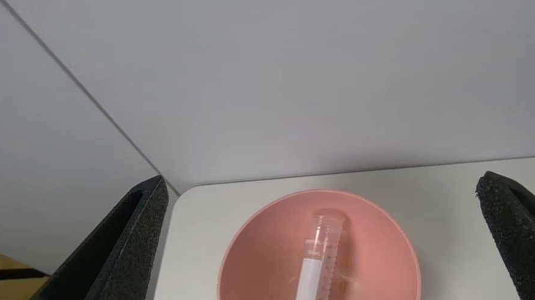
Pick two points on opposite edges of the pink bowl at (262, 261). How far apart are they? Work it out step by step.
True size ≈ 14.8 cm
Opposite edges: (218, 289), (420, 289)
Size in pixels = 420 - 218 = 202 px
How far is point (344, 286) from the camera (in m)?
0.346
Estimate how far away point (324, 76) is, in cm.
29.7
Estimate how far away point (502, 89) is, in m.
0.305
